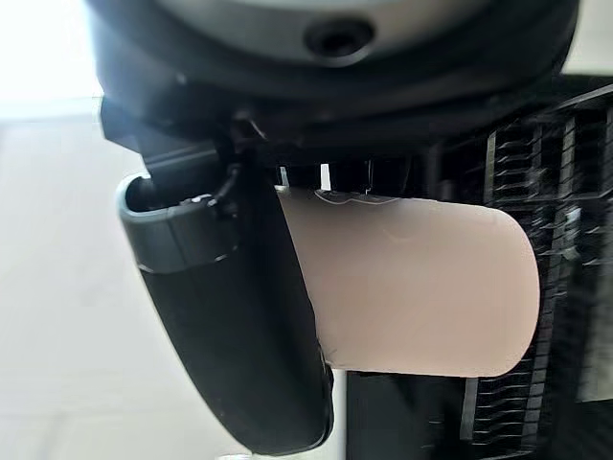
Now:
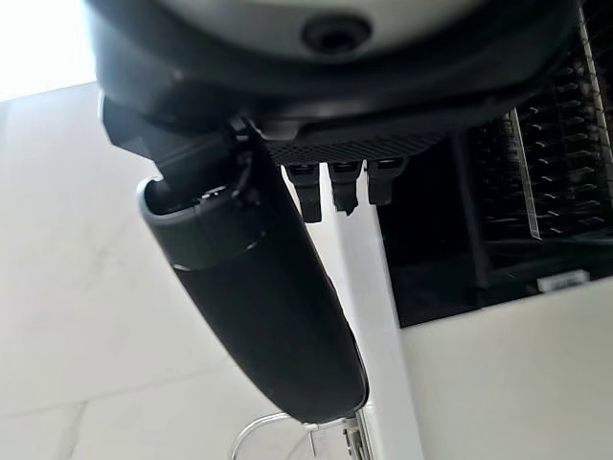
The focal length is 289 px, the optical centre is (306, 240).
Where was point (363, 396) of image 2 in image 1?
on the gripper
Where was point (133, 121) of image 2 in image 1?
on the gripper
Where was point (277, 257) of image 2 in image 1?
on the gripper
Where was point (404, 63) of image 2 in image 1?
on the gripper
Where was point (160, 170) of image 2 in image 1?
on the gripper
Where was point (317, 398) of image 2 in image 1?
on the gripper
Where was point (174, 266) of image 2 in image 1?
on the gripper
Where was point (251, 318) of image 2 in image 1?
on the gripper
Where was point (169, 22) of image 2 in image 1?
on the gripper
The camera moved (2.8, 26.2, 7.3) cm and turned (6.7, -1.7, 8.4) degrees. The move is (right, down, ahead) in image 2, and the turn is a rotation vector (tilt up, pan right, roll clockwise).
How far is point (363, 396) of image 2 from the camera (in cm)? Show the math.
In image 1: it moves with the camera, so can't triangulate
Estimated depth ~ 8.8 cm
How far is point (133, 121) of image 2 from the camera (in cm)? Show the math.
In image 1: it moves with the camera, so can't triangulate
Estimated depth ~ 5.2 cm
